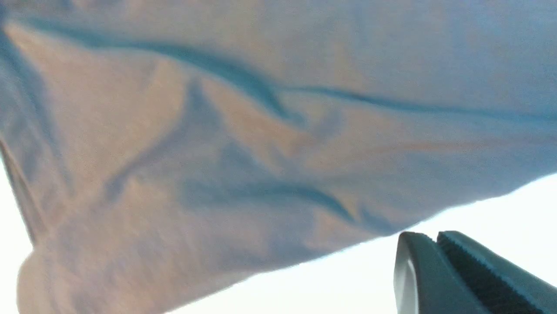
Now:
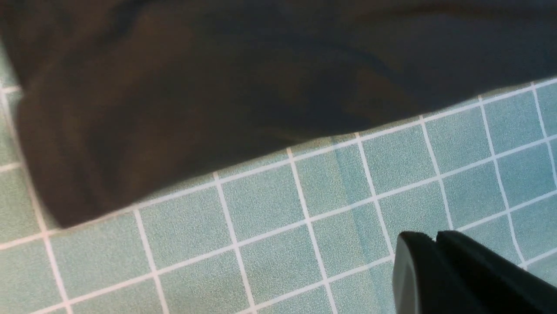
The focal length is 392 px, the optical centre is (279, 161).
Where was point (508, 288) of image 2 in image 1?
on the gripper
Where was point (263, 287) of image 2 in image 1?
out of view
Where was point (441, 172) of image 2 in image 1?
hidden
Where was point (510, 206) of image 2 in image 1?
hidden
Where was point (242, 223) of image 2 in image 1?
out of view
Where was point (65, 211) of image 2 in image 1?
out of view
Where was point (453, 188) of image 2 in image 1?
hidden
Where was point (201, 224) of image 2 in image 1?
out of view
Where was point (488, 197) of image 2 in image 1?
hidden
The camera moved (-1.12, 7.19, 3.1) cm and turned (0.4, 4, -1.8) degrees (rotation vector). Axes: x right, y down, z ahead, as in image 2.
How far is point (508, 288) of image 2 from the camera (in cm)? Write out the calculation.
Same point in image 1: it moves with the camera, so can't triangulate
Depth by eye ≈ 8.8 cm
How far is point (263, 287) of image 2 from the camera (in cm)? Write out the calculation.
Same point in image 1: out of view, so can't triangulate
Depth by eye ≈ 24.1 cm
